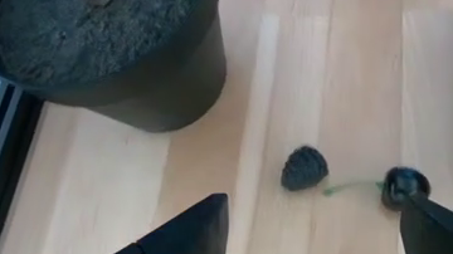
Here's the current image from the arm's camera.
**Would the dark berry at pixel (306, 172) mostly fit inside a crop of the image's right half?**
yes

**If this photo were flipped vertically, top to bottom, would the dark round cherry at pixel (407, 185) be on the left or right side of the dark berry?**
right

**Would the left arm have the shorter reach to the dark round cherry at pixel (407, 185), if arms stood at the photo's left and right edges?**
no

